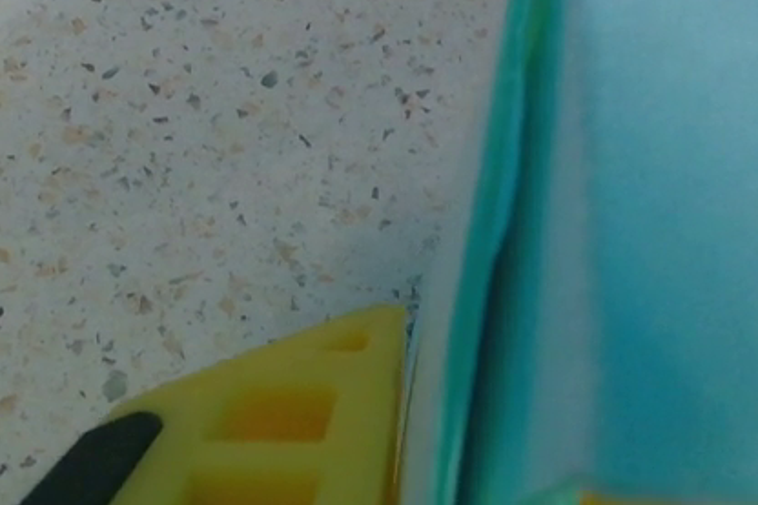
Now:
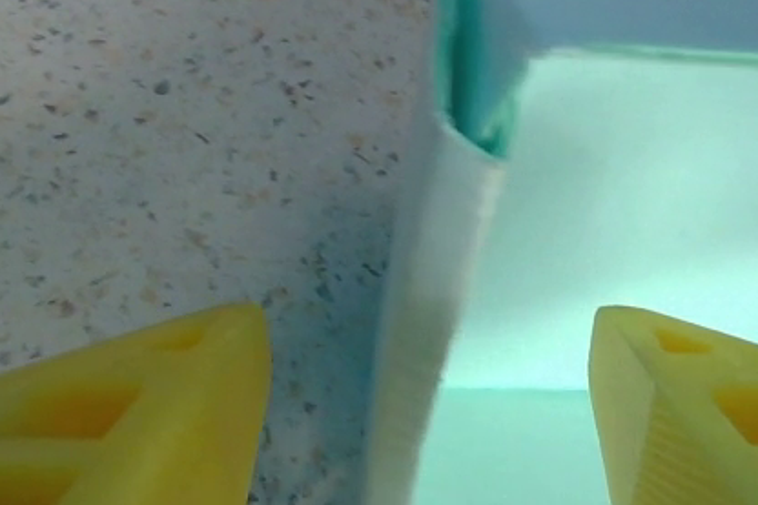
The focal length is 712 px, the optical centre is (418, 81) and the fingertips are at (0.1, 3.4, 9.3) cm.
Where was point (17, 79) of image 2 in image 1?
[125, 53]
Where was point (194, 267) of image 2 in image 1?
[277, 281]
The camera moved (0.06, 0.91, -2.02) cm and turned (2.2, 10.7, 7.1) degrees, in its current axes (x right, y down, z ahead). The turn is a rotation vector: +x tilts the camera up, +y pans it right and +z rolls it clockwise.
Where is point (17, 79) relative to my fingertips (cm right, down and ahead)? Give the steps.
Same point in image 1: (125, 53)
Lens distortion: small
Without the rotation = (125, 53) rotated by (-2.2, -10.7, -7.1) degrees = (-45, 128)
Parallax in x = -45 - 17 = -62 px
Pixels from centre = -45 - 418 = -463 px
Depth = (focal length * move right - pixels from centre * move ahead) / parallax = (712 * 0.06 - (-463) * (-2.02)) / (-62) = (42.72 - 935.26) / (-62) = -892.54 / (-62) = 14.4 cm
Right of the camera = (x - centre x) * depth / focal length = (17 - 418) * 14.4 / 712 = -8.1 cm
Down from the camera = (y - centre y) * depth / focal length = (79 - 81) * 14.4 / 712 = 0.0 cm
Offset = (right, down, depth) - fingertips = (-8.1, 0.0, 14.4) - (0.1, 3.4, 9.3) = (-8.2, -3.4, 5.1) cm
If I closed now, would that point be between the fingertips? no
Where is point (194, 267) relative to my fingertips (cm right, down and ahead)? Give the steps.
Same point in image 1: (277, 281)
Lens distortion: small
Without the rotation = (277, 281) rotated by (-2.2, -10.7, -7.1) degrees = (159, 348)
Parallax in y = 348 - 267 = 81 px
Pixels from centre = 348 - 81 = 267 px
Depth = (focal length * move down - pixels from centre * move ahead) / parallax = (712 * 0.91 - 267 * (-2.02)) / 81 = (647.92 - (-539.34)) / 81 = 1187.26 / 81 = 14.7 cm
Right of the camera = (x - centre x) * depth / focal length = (194 - 418) * 14.7 / 712 = -4.6 cm
Down from the camera = (y - centre y) * depth / focal length = (267 - 81) * 14.7 / 712 = 3.8 cm
Offset = (right, down, depth) - fingertips = (-4.6, 3.8, 14.7) - (0.1, 3.4, 9.3) = (-4.7, 0.4, 5.4) cm
If I closed now, would that point be between the fingertips? no
